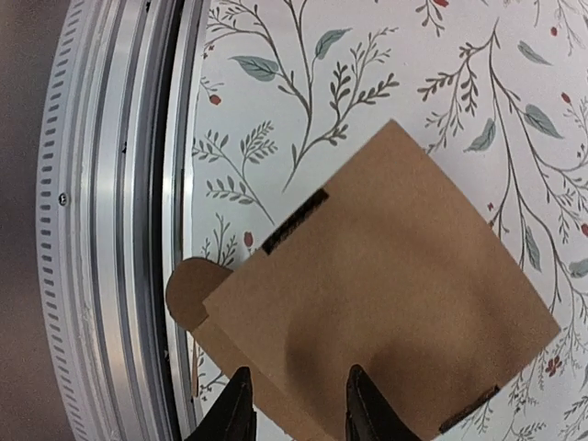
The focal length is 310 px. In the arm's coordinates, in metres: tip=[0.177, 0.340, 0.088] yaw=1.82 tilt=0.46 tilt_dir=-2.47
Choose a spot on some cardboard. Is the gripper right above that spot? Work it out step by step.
Cardboard: pixel (390, 279)
Where the gripper would land: (307, 359)
Gap right in the image ~ 0.029 m
Gap up in the image ~ 0.031 m
Image right, in the arm's axes = (cos(yaw), sin(yaw)) = (cos(1.82), sin(1.82)) = (-0.247, 0.969)
Image up, in the arm's axes = (-sin(yaw), cos(yaw)) = (-0.969, -0.247)
Move = gap right * image right + gap up * image up = 0.029 * (-0.247, 0.969) + 0.031 * (-0.969, -0.247) = (-0.037, 0.020) m
Goal = tip + move = (0.177, 0.340) + (-0.037, 0.020) = (0.140, 0.360) m
Length of the move = sqrt((-0.037)**2 + 0.020**2) = 0.042 m
Lined up (within 0.02 m)? 0.042 >= 0.02, so no
